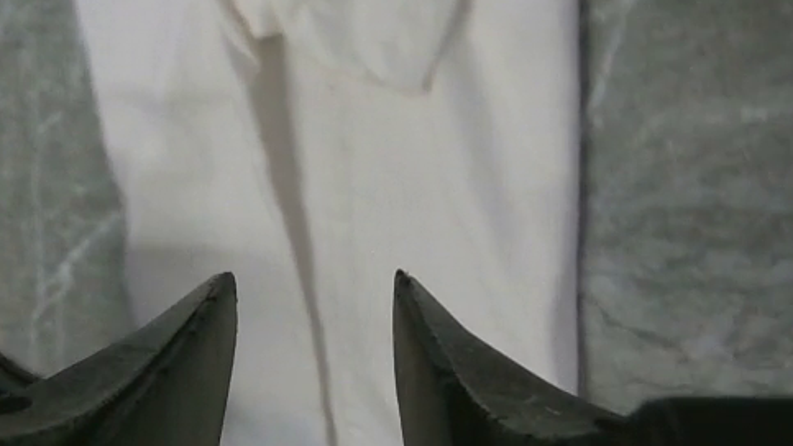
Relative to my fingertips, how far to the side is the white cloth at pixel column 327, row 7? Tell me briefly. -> Close to 0.1 cm right.
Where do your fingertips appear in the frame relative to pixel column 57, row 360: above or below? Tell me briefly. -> The fingertips appear above pixel column 57, row 360 in the frame.
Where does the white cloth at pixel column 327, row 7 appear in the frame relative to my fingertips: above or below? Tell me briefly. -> In the frame, the white cloth at pixel column 327, row 7 is above the fingertips.
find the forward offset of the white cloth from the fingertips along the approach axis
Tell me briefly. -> Around 15.2 cm forward.
